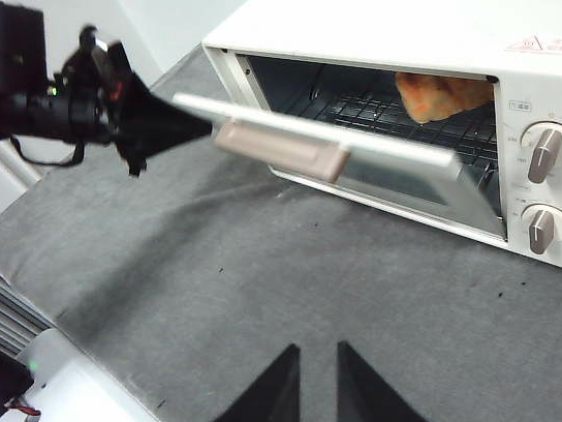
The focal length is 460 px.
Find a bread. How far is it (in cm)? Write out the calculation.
Location: (441, 95)
Endpoints: (400, 96), (485, 104)
Apparent span = sqrt((485 - 400)^2 + (104 - 96)^2) = 85 px
Real span ≈ 6.7 cm
Distance from the camera = focal length * real span / apparent span = 460 * 6.7 / 85 = 36.3 cm
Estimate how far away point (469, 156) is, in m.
0.479
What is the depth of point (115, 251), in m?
0.621
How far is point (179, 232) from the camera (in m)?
0.604
